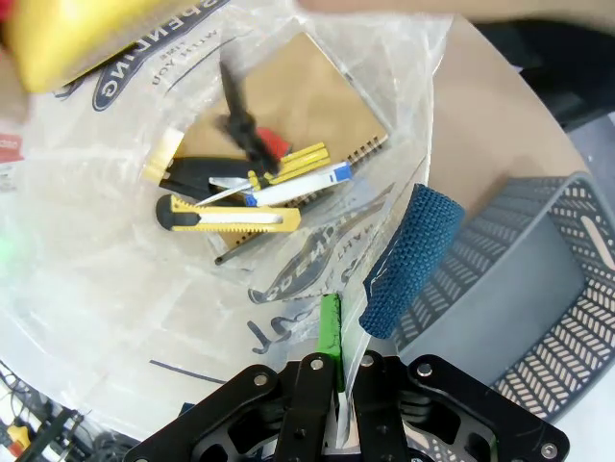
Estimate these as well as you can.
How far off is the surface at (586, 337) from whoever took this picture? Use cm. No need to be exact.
33 centimetres
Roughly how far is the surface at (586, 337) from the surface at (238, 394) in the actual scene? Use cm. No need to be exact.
46 centimetres
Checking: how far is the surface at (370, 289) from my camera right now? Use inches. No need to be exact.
4 inches
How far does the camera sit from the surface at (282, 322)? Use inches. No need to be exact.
7 inches
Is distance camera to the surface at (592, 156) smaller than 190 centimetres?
Yes
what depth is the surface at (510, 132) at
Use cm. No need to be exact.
34 centimetres
